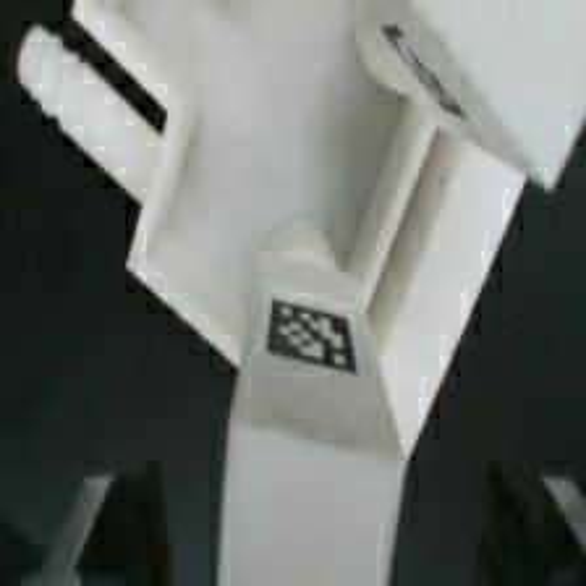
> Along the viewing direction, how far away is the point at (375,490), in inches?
2.9 inches from the camera.
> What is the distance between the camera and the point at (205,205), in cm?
Maybe 15.7 centimetres.
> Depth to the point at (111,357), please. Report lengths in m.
Approximately 0.167 metres.
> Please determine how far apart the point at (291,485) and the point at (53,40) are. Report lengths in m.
About 0.119 metres, straight-line.
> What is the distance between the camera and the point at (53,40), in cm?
Roughly 13.5 centimetres from the viewpoint.
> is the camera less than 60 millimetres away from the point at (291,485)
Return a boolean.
False
